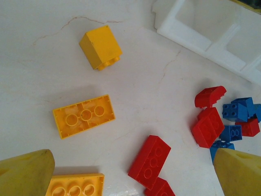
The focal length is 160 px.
Is the yellow cube at (100, 46) more than 10 cm in width? Yes or no? -> No
distance from camera to the yellow cube at (100, 46)? -> About 18.3 cm
Tell me the distance from the viewpoint to the flat yellow plate at (83, 116). -> About 17.6 cm
